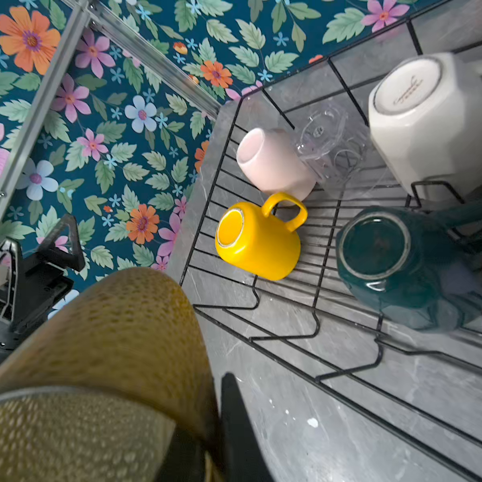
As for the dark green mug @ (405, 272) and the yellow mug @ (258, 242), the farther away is the yellow mug.
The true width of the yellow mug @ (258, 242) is 11 cm.
